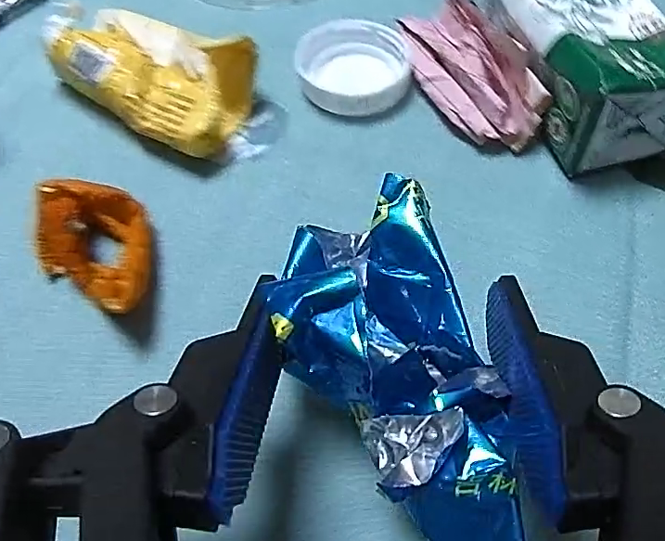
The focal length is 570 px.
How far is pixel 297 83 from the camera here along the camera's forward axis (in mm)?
200

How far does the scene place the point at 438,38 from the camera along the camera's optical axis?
19.2cm

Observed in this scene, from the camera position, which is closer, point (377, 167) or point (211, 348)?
point (211, 348)

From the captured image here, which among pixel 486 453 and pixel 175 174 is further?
pixel 175 174

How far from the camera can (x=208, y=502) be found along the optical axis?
0.069 metres

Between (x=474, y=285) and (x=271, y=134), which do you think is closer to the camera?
(x=474, y=285)

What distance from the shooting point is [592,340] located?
0.148 meters

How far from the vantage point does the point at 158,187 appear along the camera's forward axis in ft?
0.587

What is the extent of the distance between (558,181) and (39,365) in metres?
0.171

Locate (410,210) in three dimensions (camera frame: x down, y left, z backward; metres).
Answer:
(-0.012, -0.015, -0.113)

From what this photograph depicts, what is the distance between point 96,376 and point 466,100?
144 mm

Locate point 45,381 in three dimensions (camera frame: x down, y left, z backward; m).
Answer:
(0.035, 0.081, -0.148)

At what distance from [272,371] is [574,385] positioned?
0.054m

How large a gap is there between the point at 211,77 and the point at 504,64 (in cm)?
9.8

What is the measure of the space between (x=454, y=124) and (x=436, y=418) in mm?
124

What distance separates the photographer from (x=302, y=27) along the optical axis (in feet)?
0.704

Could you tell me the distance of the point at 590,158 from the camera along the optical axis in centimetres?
16.4

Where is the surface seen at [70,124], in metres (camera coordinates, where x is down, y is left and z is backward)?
(-0.050, 0.100, -0.194)

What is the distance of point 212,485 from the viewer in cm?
7.1

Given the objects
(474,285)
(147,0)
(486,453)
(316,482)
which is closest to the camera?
(486,453)

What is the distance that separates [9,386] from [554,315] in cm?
15.7

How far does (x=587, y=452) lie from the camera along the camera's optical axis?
0.232ft

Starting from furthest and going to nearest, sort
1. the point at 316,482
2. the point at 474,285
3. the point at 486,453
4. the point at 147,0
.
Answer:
the point at 147,0, the point at 474,285, the point at 316,482, the point at 486,453
